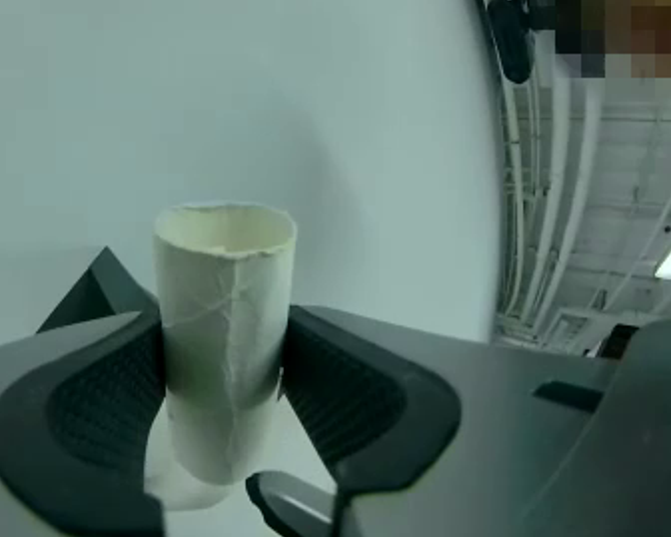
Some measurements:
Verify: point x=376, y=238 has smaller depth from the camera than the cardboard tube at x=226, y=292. no
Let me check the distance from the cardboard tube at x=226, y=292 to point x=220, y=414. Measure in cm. 5.4
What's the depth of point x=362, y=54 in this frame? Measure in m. 0.374
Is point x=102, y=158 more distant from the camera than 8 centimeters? yes
